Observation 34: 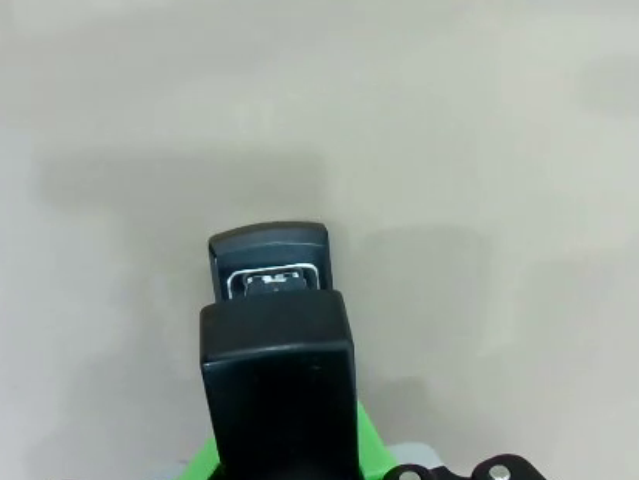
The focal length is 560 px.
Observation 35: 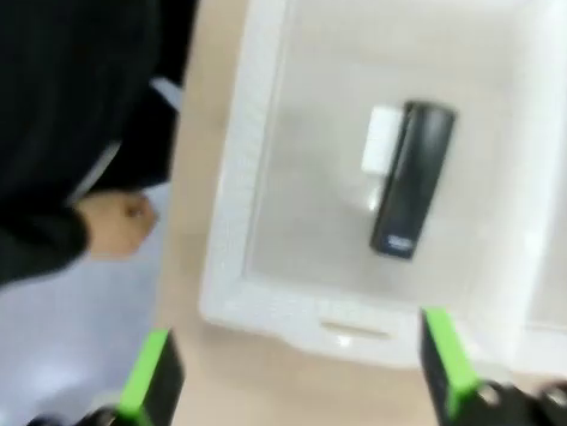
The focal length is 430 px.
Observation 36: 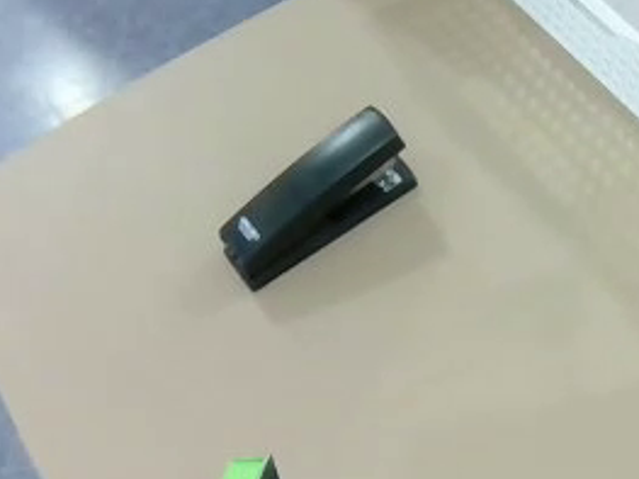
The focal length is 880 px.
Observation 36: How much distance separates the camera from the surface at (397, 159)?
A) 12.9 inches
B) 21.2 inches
B
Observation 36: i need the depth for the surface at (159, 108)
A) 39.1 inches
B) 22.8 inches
B
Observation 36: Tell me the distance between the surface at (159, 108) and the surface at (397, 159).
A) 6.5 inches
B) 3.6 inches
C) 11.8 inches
A
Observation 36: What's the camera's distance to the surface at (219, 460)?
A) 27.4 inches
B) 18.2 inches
B
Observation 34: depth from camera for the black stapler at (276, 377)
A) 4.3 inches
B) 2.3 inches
A
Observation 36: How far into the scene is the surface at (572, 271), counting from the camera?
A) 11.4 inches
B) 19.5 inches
B
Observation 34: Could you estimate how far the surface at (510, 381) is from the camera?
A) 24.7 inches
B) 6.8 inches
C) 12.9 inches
B
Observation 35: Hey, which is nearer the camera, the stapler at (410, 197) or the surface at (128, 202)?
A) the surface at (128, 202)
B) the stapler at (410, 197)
B
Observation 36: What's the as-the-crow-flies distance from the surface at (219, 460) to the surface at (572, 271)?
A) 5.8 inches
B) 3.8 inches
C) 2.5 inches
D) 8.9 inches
D
